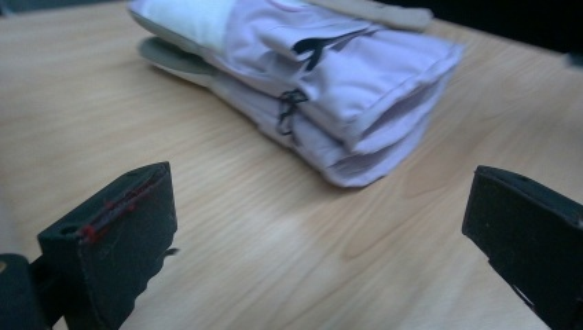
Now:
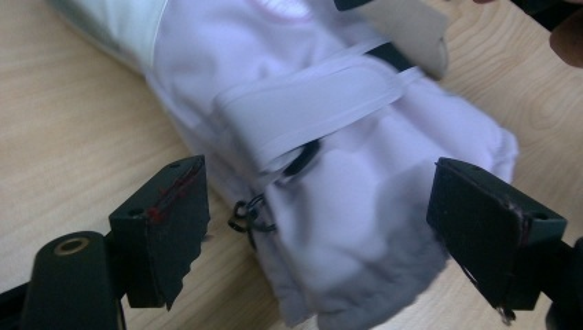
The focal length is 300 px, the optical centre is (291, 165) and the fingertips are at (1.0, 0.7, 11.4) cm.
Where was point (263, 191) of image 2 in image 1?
[297, 85]
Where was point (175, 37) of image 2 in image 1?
[234, 31]
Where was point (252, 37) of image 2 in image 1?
[277, 19]
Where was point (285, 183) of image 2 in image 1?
[309, 73]
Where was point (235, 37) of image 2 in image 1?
[267, 19]
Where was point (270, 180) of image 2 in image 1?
[298, 77]
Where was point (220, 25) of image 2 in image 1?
[258, 19]
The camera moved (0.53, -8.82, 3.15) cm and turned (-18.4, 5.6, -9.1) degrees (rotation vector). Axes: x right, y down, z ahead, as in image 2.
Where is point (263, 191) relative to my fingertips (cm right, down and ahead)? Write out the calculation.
Match in image 1: (297, 85)
Lens distortion: small
With the camera's turn undone = (297, 85) rotated by (18.4, -5.6, 9.1) degrees = (289, -32)
Shift in y = -32 − 191 = -223 px
Pixels from centre = -32 − 165 = -197 px
Depth = (focal length × move down − pixels from centre × move ahead) / shift = (300 × (-8.82) − (-197) × 3.15) / (-223) = (-2646 − (-620.55)) / (-223) = -2025.45 / (-223) = 9.1 cm
Right of the camera = (x − centre x) × depth / focal length = (263 − 291) × 9.1 / 300 = -0.8 cm
Down from the camera = (y − centre y) × depth / focal length = (191 − 165) × 9.1 / 300 = 0.8 cm
Offset = (right, down, depth) − fingertips = (-0.8, 0.8, 9.1) − (1.0, 0.7, 11.4) = (-1.8, 0.1, -2.3) cm
Between the fingers? yes
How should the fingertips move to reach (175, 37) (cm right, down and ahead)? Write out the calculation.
Match in image 1: (234, 31)
Lens distortion: small
With the camera's turn undone = (234, 31) rotated by (18.4, -5.6, 9.1) degrees = (222, -128)
Shift in y = -128 − 37 = -165 px
Pixels from centre = -128 − 165 = -293 px
Depth = (focal length × move down − pixels from centre × move ahead) / shift = (300 × (-8.82) − (-293) × 3.15) / (-165) = (-2646 − (-922.95)) / (-165) = -1723.05 / (-165) = 10.4 cm
Right of the camera = (x − centre x) × depth / focal length = (175 − 291) × 10.4 / 300 = -4.0 cm
Down from the camera = (y − centre y) × depth / focal length = (37 − 165) × 10.4 / 300 = -4.4 cm
Offset = (right, down, depth) − fingertips = (-4.0, -4.4, 10.4) − (1.0, 0.7, 11.4) = (-5.0, -5.1, -1.0) cm
Between the fingers? no
